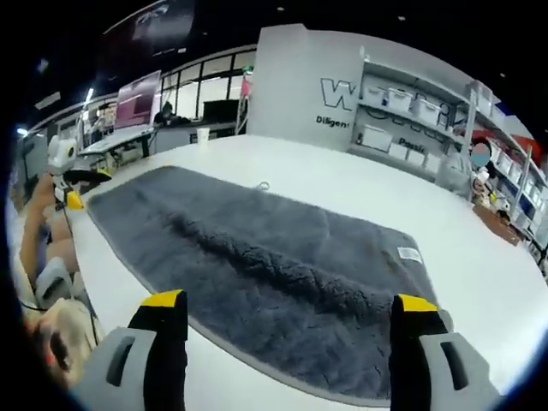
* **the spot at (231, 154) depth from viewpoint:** 0.672 m
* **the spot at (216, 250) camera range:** 0.220 m
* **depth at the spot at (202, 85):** 3.377 m
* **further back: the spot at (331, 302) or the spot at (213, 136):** the spot at (213, 136)
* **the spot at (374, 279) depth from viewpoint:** 0.204 m
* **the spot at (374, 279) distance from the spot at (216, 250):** 0.209 m
